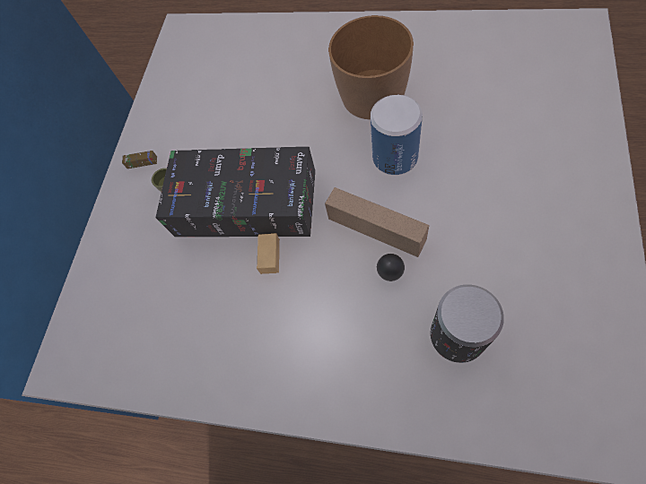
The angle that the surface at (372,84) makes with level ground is 88 deg.
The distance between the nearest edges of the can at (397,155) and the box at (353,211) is 7.9cm.
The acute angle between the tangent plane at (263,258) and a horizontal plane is 0 deg.
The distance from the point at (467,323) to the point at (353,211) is 23.1cm.
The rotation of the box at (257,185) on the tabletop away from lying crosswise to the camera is 3 deg.
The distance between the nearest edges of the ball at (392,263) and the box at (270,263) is 14.7cm.
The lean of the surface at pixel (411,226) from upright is 90 deg.
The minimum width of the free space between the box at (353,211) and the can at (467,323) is 8.8cm.
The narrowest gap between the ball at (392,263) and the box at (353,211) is 1.8cm.
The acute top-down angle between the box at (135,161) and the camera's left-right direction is 6 deg.
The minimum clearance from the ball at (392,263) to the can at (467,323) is 7.2cm.
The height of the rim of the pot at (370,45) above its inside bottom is 10.3cm.
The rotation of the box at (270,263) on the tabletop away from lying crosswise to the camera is 89 deg.
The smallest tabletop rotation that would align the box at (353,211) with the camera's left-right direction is 29 deg.
